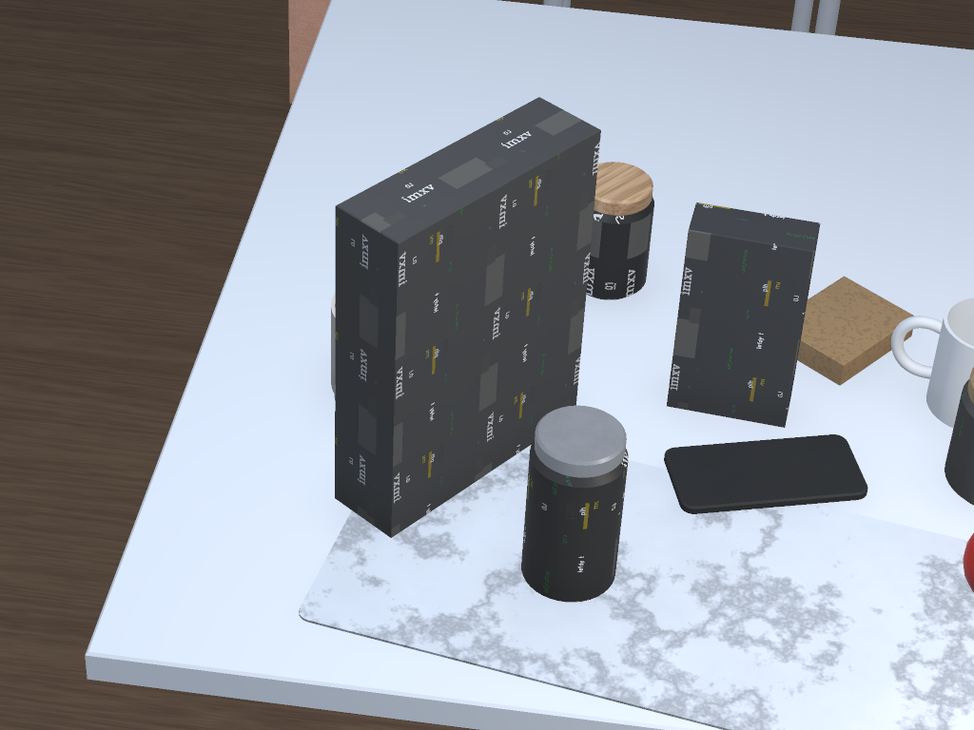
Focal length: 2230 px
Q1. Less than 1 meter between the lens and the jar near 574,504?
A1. no

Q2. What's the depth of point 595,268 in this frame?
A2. 1.87 meters

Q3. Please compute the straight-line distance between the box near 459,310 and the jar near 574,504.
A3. 0.16 meters

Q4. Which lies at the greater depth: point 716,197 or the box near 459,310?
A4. point 716,197

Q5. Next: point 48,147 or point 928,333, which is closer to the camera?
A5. point 928,333

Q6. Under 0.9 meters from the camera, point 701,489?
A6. no

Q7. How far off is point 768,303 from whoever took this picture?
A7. 1.70 meters

